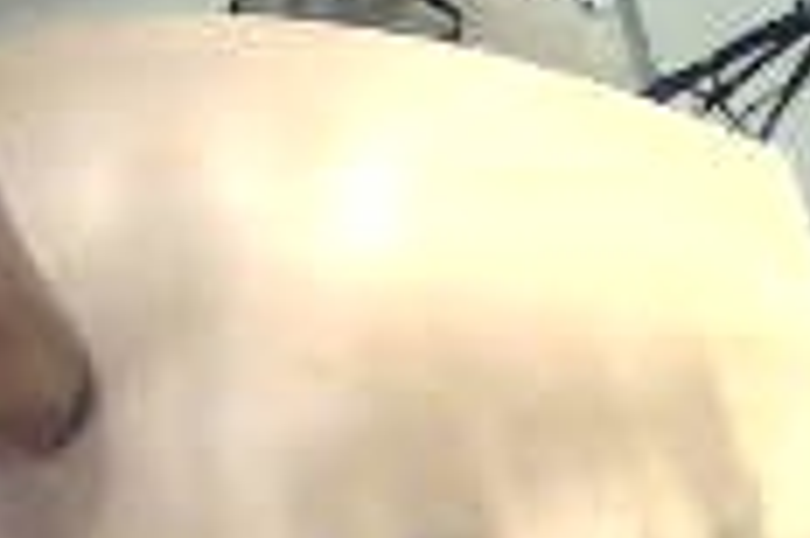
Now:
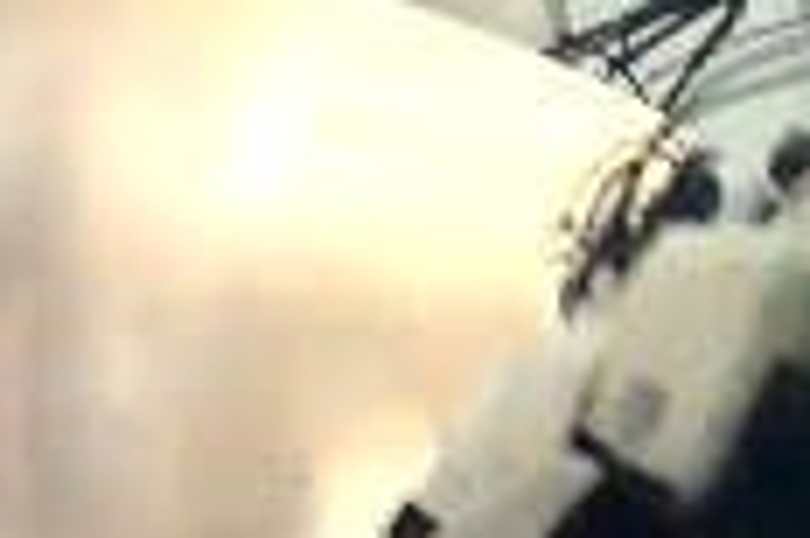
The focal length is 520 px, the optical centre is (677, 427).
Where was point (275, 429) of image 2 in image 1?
[455, 468]
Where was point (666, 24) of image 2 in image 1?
[755, 57]
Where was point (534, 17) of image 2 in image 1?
[622, 61]
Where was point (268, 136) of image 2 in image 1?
[423, 199]
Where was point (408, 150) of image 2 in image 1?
[550, 206]
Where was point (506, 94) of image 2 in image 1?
[628, 146]
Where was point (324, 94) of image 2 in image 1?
[468, 158]
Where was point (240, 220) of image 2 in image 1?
[407, 278]
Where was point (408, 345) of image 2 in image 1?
[567, 387]
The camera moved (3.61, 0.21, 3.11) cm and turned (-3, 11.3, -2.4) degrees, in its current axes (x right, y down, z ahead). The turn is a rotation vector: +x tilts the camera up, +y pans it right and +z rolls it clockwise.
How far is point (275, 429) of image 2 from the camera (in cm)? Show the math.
Match in image 1: (455, 468)
Lens distortion: too large to triangulate
Depth by eye ≈ 29.6 cm
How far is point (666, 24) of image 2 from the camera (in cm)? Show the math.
Match in image 1: (755, 57)
Lens distortion: too large to triangulate
Depth by eye ≈ 79.7 cm
